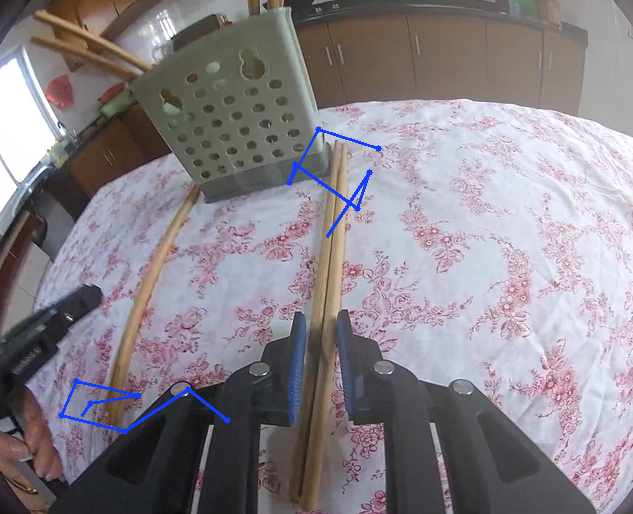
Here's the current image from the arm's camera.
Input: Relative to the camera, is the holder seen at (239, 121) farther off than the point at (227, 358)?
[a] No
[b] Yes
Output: b
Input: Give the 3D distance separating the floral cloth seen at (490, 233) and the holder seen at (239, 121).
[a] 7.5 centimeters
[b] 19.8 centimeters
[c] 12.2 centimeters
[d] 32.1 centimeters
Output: b
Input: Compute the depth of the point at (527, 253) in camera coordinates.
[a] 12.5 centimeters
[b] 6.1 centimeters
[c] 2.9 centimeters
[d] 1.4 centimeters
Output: a
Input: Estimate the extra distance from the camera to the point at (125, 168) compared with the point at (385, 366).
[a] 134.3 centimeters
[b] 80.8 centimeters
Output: a
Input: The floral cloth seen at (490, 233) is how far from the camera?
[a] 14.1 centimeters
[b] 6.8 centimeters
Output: a
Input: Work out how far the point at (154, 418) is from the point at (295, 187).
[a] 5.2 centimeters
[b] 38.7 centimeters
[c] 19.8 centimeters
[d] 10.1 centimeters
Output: c
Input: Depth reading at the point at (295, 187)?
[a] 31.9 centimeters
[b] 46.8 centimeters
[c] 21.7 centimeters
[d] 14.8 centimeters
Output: c
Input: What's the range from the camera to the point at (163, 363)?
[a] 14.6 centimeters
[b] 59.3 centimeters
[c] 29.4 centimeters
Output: a
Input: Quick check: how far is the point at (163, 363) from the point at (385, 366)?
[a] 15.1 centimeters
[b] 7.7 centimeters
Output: a
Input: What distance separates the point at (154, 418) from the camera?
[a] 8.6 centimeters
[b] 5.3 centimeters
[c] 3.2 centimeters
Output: b
